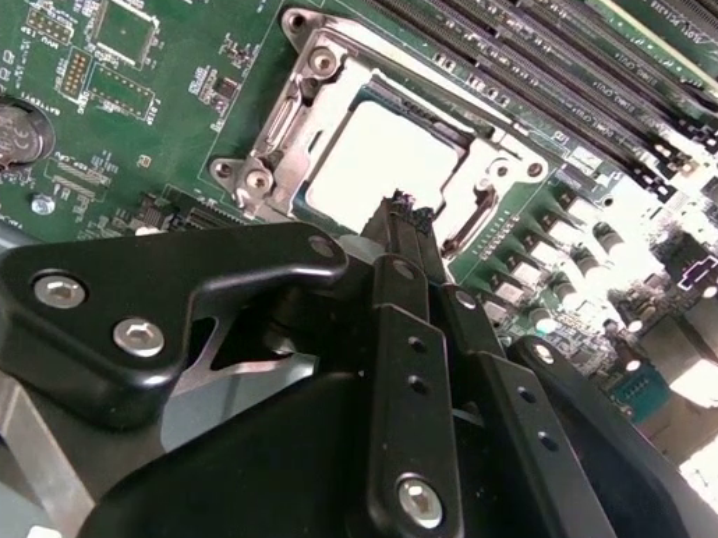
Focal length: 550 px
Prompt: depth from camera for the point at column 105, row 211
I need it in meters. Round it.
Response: Maybe 0.20 m.

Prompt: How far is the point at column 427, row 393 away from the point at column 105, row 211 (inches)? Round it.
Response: Around 6 in.

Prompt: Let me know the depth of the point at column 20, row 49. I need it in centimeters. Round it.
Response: Roughly 17 cm from the viewpoint.

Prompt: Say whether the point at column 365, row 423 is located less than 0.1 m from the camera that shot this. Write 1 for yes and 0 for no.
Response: 1

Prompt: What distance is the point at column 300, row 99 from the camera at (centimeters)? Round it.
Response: Maybe 18 cm.

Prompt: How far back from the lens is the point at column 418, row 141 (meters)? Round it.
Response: 0.18 m or so.

